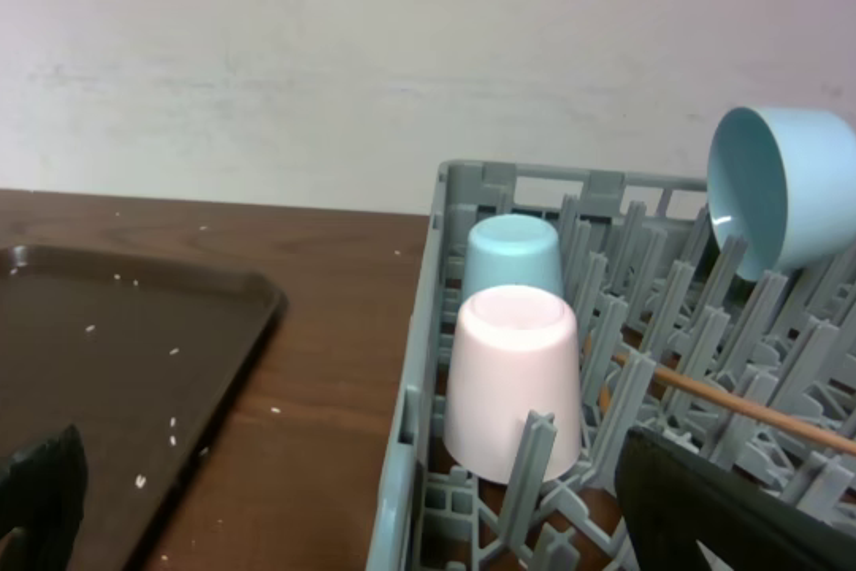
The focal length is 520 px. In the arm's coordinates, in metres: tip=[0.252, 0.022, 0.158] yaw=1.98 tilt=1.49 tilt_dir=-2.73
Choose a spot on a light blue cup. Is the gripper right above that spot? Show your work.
Light blue cup: pixel (512, 256)
Going straight down, the gripper lands: below the image
Gap right in the image ≈ 0.090 m
Gap up in the image ≈ 0.210 m
Image right, in the arm's axes = (cos(yaw), sin(yaw)) = (cos(1.98), sin(1.98)) = (-0.398, 0.917)
Image up, in the arm's axes = (-sin(yaw), cos(yaw)) = (-0.917, -0.398)
Move = gap right × image right + gap up × image up = 0.090 × (-0.398, 0.917) + 0.210 × (-0.917, -0.398) = (-0.228, -0.001) m
Target = tip + move = (0.252, 0.022) + (-0.228, -0.001) = (0.024, 0.021) m
Distance to move = √((-0.228)² + (-0.001)²) = 0.228 m
Lined up (within 0.02 m)? 0.228 ≥ 0.02, so no
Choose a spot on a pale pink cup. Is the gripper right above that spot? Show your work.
Pale pink cup: pixel (512, 378)
Going straight down, the gripper lands: below the image
Gap right in the image ≈ 0.070 m
Gap up in the image ≈ 0.121 m
Image right, in the arm's axes = (cos(yaw), sin(yaw)) = (cos(1.98), sin(1.98)) = (-0.398, 0.917)
Image up, in the arm's axes = (-sin(yaw), cos(yaw)) = (-0.917, -0.398)
Move = gap right × image right + gap up × image up = 0.070 × (-0.398, 0.917) + 0.121 × (-0.917, -0.398) = (-0.139, 0.016) m
Target = tip + move = (0.252, 0.022) + (-0.139, 0.016) = (0.113, 0.038) m
Distance to move = √((-0.139)² + 0.016²) = 0.140 m
Lined up (within 0.02 m)? 0.140 ≥ 0.02, so no
